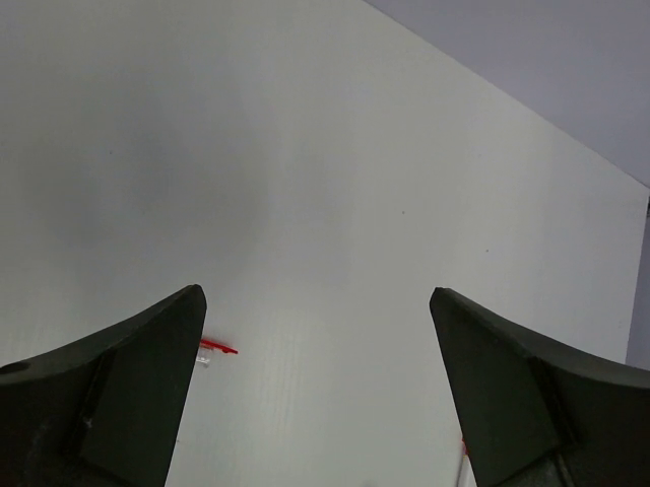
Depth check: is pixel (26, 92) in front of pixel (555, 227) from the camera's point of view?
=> Yes.
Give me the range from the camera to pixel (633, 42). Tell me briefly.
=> It's 25.9 cm away.
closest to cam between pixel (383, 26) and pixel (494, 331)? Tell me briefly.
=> pixel (494, 331)
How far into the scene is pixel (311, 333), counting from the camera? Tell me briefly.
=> Maybe 25.1 cm.
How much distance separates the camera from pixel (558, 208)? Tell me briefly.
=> The depth is 43.8 cm.
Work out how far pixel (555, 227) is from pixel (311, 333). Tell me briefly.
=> 33.2 cm or so.
